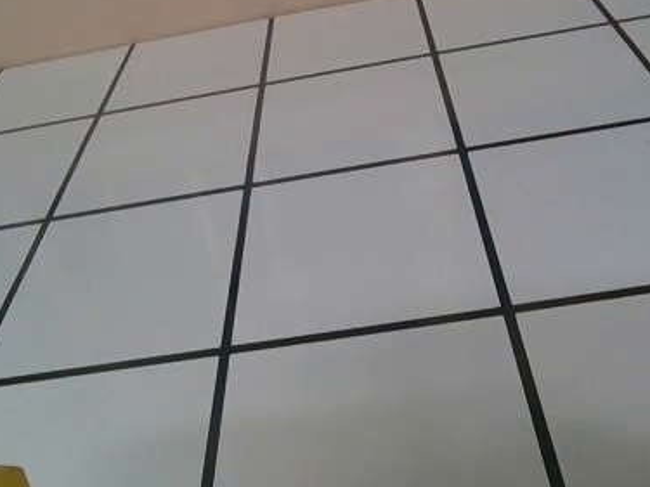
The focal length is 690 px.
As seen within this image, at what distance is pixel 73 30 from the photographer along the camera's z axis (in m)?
0.48

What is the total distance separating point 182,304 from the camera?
269 mm

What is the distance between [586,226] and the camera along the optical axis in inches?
10.11

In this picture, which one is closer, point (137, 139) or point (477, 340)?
point (477, 340)

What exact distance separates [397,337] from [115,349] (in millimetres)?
106

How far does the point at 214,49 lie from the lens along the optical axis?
0.45 metres

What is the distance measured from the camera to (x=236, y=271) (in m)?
0.28

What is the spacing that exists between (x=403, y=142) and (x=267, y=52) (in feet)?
0.48

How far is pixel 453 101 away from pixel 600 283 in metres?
0.14

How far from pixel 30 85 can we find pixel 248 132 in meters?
0.19

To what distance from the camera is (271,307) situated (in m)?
0.26

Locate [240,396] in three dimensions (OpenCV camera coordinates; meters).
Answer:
(-0.028, 0.051, 0.229)

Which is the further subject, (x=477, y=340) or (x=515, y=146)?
(x=515, y=146)

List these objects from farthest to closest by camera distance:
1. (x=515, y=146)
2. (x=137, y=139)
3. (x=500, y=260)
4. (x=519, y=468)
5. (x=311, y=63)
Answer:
(x=311, y=63)
(x=137, y=139)
(x=515, y=146)
(x=500, y=260)
(x=519, y=468)

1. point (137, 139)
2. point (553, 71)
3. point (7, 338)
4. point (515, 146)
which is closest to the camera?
point (7, 338)

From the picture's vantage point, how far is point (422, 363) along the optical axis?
22.3cm

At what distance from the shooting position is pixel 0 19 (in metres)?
0.48

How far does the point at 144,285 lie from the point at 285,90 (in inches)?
6.11

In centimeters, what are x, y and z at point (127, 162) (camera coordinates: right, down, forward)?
(-10.3, -4.3, 36.1)

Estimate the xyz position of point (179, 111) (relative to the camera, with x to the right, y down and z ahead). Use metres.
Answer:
(-0.083, -0.075, 0.393)

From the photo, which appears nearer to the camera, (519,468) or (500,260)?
(519,468)

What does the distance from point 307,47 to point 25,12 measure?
0.668ft

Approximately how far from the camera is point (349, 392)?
0.725 ft
